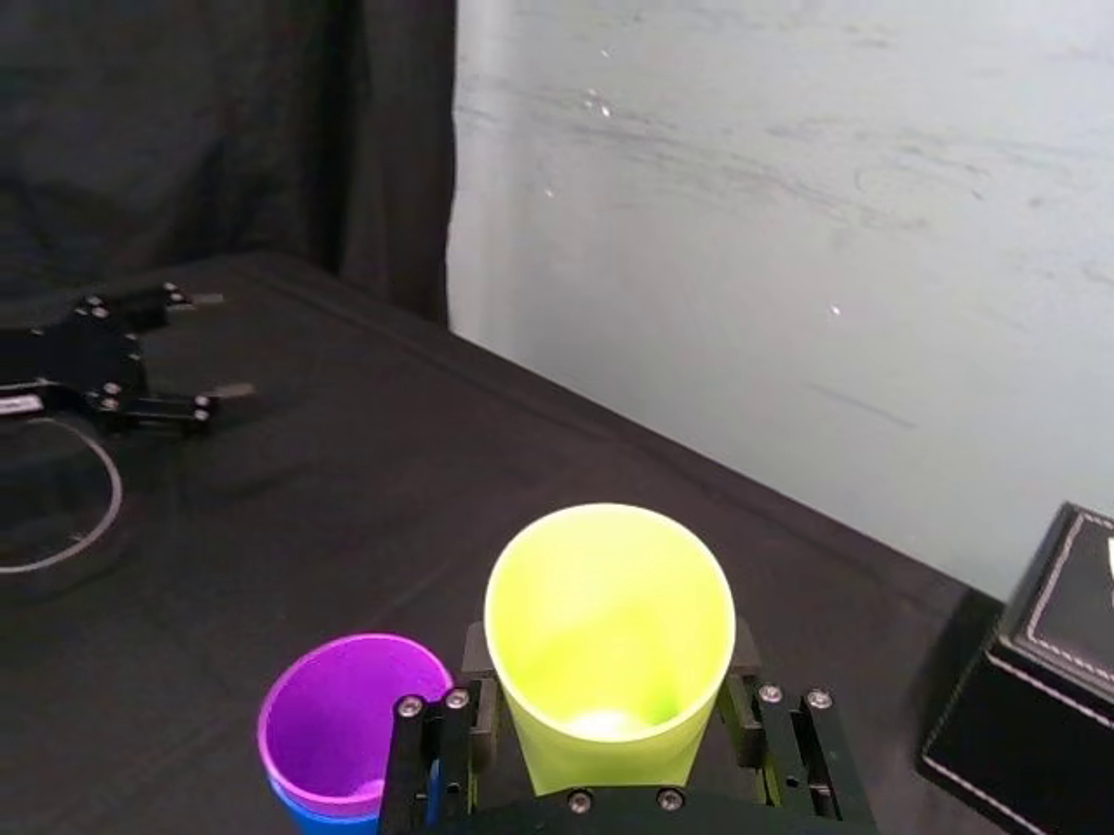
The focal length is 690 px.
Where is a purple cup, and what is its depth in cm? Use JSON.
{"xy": [326, 717], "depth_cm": 25.8}
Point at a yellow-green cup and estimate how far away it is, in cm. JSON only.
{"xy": [610, 609], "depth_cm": 18.5}
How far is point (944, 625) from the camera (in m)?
0.399
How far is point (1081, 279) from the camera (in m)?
0.535
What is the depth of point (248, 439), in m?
0.512
